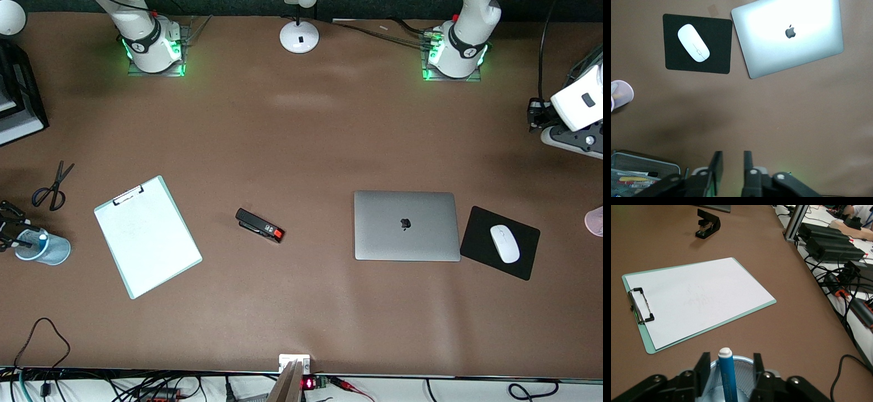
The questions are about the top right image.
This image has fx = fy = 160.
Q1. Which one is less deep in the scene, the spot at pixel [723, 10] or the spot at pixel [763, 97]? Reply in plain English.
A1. The spot at pixel [723, 10] is closer.

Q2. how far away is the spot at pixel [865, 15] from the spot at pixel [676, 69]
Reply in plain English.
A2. That's roughly 59.1 centimetres.

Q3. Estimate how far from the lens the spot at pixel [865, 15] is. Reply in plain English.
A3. About 46.2 centimetres.

